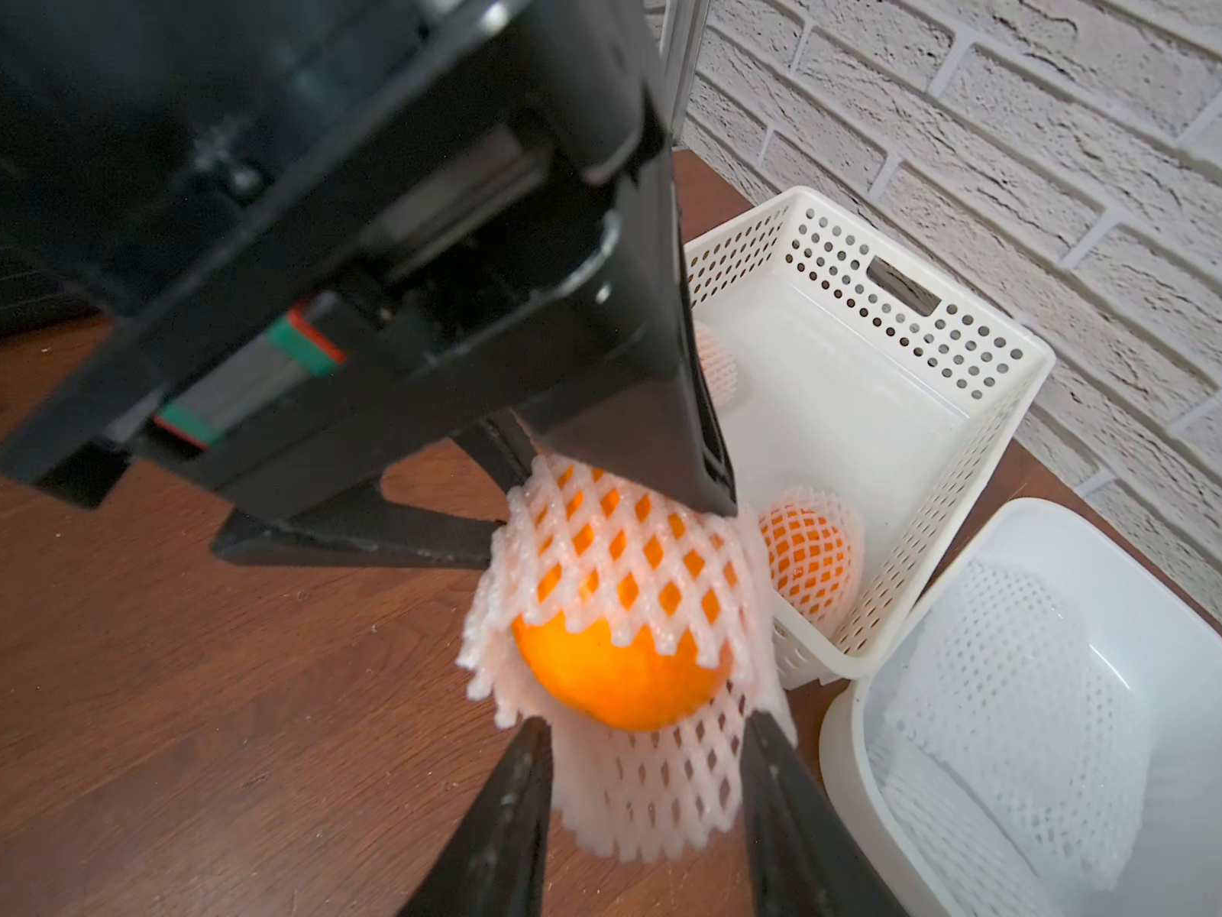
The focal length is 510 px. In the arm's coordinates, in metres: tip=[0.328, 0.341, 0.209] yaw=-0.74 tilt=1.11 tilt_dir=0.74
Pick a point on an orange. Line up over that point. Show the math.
Orange: pixel (619, 676)
Where the gripper would land: (647, 750)
Error right in the picture: about -0.007 m
Error up in the picture: about 0.010 m
Picture right, in the arm's axes = (cos(yaw), sin(yaw)) = (cos(-0.74), sin(-0.74)) = (0.738, -0.674)
Picture up, in the arm's axes = (-sin(yaw), cos(yaw)) = (0.674, 0.738)
Move = error right * picture right + error up * picture up = -0.007 * (0.738, -0.674) + 0.010 * (0.674, 0.738) = (0.002, 0.012) m
Goal = tip + move = (0.328, 0.341) + (0.002, 0.012) = (0.330, 0.353) m
Distance to move = sqrt(0.002^2 + 0.012^2) = 0.012 m
Lined up to begin with (within 0.02 m)? 0.012 < 0.02, so yes
